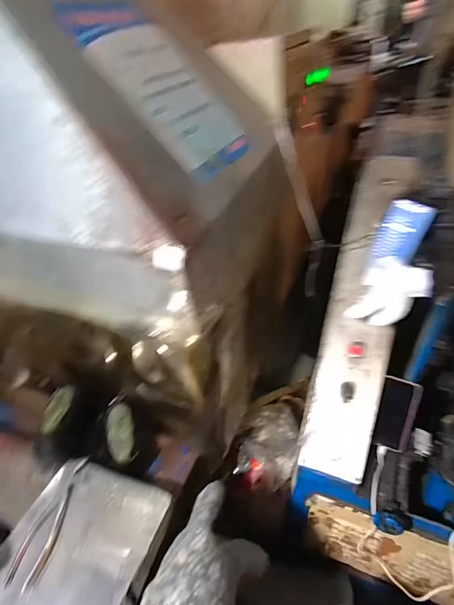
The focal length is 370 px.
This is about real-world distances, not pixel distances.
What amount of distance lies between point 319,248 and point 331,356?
24.4 cm

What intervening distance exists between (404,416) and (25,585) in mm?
741

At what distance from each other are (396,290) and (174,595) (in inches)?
21.81

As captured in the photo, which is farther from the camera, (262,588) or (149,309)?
(262,588)

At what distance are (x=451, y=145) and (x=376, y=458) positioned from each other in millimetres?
705

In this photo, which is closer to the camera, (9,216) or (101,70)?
(101,70)

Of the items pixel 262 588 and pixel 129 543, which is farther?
pixel 262 588

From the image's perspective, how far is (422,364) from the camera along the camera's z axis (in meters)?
0.774

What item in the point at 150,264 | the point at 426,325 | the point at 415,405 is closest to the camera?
the point at 150,264

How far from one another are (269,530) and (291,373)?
20.92 inches

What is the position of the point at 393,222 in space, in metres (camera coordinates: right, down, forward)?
(0.332, -0.159, 0.742)

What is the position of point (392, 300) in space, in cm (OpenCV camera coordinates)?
(28.2, -0.3, 63.4)

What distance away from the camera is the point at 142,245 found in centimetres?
46.8

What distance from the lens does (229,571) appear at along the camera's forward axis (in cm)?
52.7

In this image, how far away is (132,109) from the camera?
50.1 centimetres

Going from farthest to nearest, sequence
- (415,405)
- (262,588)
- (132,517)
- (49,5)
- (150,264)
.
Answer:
1. (262,588)
2. (415,405)
3. (132,517)
4. (49,5)
5. (150,264)

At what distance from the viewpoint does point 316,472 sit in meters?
0.785

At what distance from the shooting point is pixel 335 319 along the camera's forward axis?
0.842m

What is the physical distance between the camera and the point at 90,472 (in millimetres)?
669

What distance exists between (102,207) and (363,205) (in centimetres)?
65.3

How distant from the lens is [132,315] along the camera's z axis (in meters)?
0.562

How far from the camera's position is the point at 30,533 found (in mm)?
596

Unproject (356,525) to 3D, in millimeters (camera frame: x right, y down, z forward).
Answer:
(291, 503, 839)
